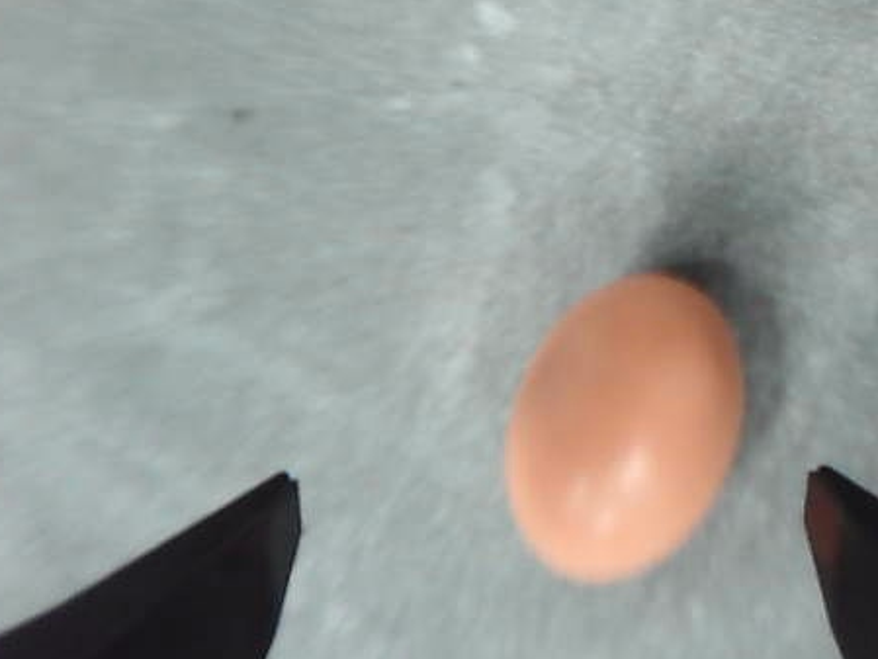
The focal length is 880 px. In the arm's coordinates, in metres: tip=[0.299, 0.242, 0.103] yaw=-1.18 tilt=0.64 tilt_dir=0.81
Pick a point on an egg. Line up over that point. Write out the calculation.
Egg: pixel (628, 429)
Going straight down, the gripper lands at: (613, 493)
Offset right in the image ≈ 0.004 m
Offset up in the image ≈ 0.011 m
Image right, in the arm's axes = (cos(yaw), sin(yaw)) = (cos(-1.18), sin(-1.18)) = (0.381, -0.925)
Image up, in the arm's axes = (-sin(yaw), cos(yaw)) = (0.925, 0.381)
Move = offset right * image right + offset up * image up = 0.004 * (0.381, -0.925) + 0.011 * (0.925, 0.381) = (0.012, 0.000) m
Goal = tip + move = (0.299, 0.242) + (0.012, 0.000) = (0.311, 0.242) m
Length of the move = sqrt(0.012^2 + 0.000^2) = 0.012 m
Lined up already (within 0.02 m)? 0.012 < 0.02, so yes
